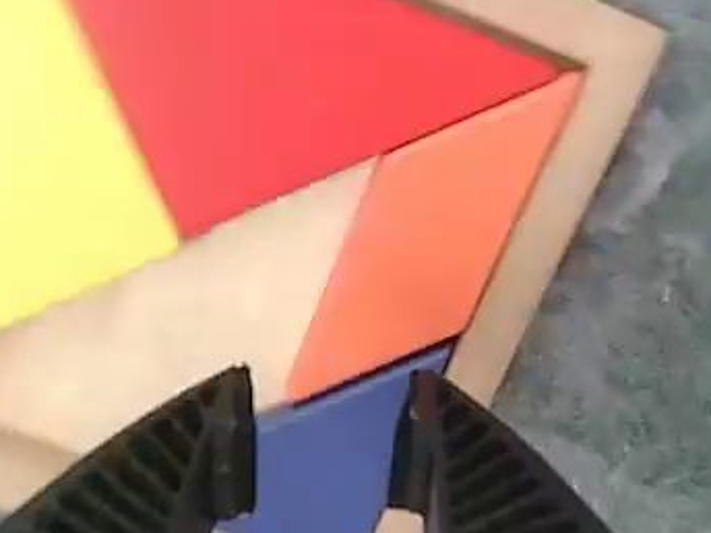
Give me the range from the camera to the square wooden tray at <588, 102>. Round it. Spell it out.
Answer: sixteen centimetres
The point at <629, 1> or the point at <495, 515>, which one's closer?
Answer: the point at <495, 515>
In this picture, how far from the camera is the yellow triangle at <3, 180>? Round it. Spell it out.
Answer: sixteen centimetres
Tell me the distance from the camera to the red triangle at <251, 40>. Round it. Spell it out.
Answer: fifteen centimetres
Tell me the distance from the viewpoint to the point at <515, 77>. Round it. Spell it out.
Answer: sixteen centimetres
In this picture, how far from the camera is the point at <571, 21>? Round it. Spell it out.
Answer: sixteen centimetres
What depth does the camera see the point at <228, 203> at? Round it. Spell it out.
Answer: sixteen centimetres
Tell me how far into the scene the point at <149, 129> sits, measured from the camera. Round it. Spell it out.
Answer: sixteen centimetres
